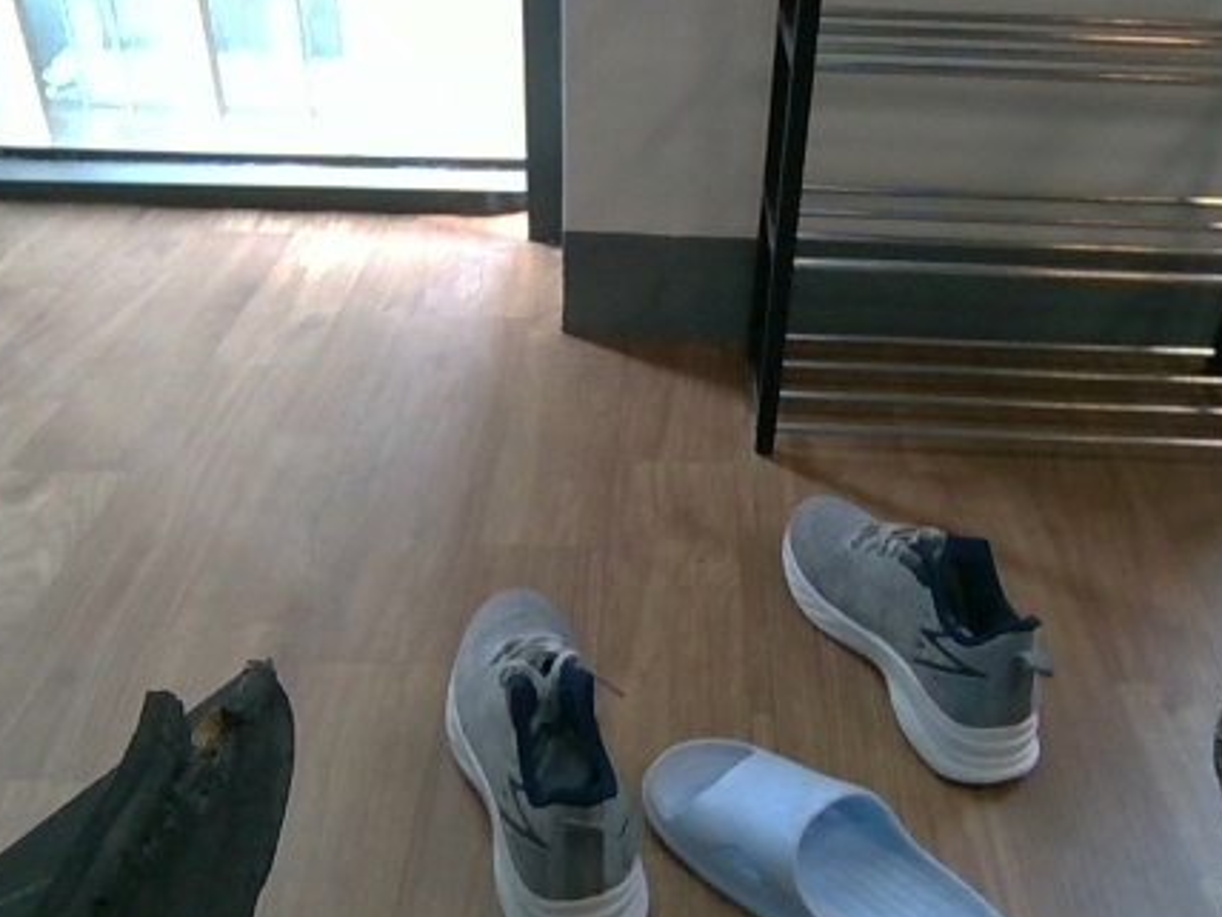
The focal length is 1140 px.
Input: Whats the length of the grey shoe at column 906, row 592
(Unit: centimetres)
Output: 22.9
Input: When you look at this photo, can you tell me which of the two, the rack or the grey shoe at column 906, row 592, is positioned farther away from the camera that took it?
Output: rack
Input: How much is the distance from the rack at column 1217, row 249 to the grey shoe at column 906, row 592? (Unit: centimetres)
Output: 68.7
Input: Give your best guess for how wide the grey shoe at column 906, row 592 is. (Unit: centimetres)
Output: 10.1
